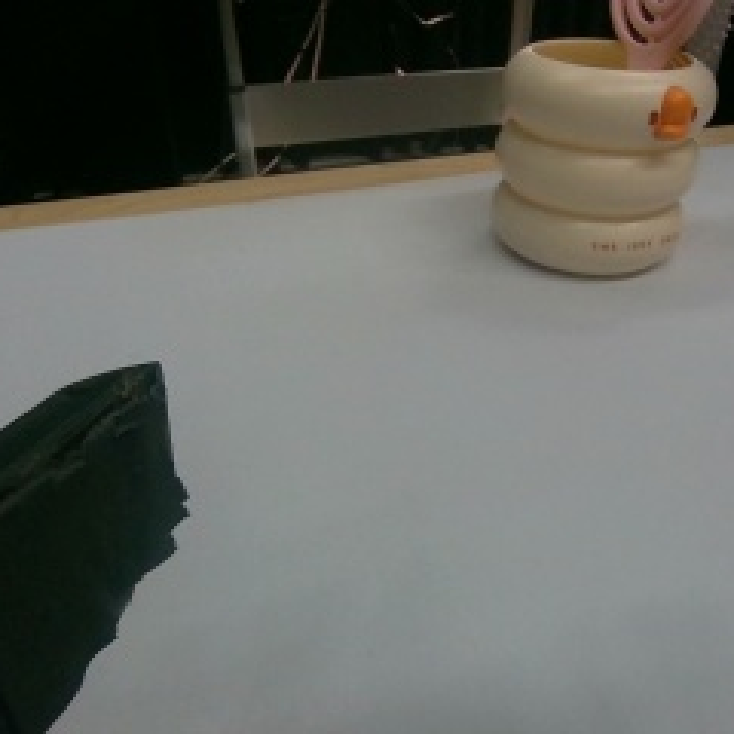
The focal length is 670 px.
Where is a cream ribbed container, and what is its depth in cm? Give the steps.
Position in the image: (597, 148)
Edges: (496, 145), (694, 169)
Span in the image = √((694 − 496)² + (169 − 145)²) = 199 px
True span ≈ 9.6 cm
Distance from the camera = focal length × true span / span in the image = 670 × 9.6 / 199 = 32.3 cm
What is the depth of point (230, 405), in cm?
25.1
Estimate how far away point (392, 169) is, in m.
0.509
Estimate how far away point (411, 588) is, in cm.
18.7
